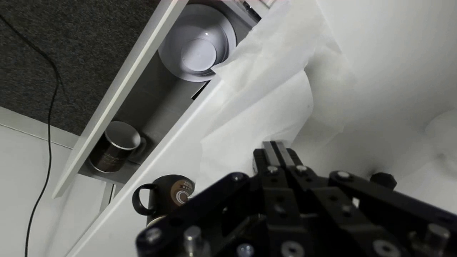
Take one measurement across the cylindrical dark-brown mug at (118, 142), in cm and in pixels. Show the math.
Physical size ≈ 13.1 cm
Edges: (100, 171), (130, 125)
Size in pixels = √((130 - 100)² + (171 - 125)²) = 55 px
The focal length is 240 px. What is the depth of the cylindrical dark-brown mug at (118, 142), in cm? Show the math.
Distance from the camera = focal length × physical size / size in pixels = 240 × 13.1 / 55 = 57.2 cm
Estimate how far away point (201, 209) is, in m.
0.10
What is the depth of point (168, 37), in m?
0.48
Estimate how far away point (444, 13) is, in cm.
34.9
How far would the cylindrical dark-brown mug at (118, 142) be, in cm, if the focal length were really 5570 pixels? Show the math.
Distance from the camera = focal length × physical size / size in pixels = 5570 × 13.1 / 55 = 1326.7 cm
